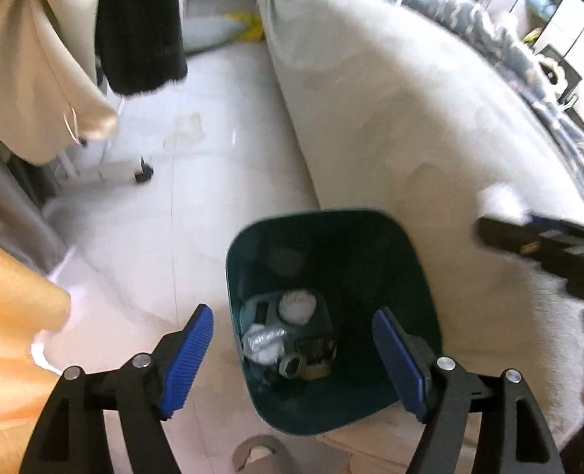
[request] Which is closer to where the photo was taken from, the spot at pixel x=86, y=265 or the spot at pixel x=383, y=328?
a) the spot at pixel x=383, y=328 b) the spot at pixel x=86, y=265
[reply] a)
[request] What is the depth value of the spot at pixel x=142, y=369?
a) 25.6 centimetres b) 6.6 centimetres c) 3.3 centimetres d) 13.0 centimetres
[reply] b)
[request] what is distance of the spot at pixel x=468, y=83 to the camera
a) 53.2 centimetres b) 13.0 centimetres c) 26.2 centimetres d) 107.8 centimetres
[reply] c)
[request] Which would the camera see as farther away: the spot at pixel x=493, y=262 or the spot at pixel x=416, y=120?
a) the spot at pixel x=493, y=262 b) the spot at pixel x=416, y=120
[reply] b)
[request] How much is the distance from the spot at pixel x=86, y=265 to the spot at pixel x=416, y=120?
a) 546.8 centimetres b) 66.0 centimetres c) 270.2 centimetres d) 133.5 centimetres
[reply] b)
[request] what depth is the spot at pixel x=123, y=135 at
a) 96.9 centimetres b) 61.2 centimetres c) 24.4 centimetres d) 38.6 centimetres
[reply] b)
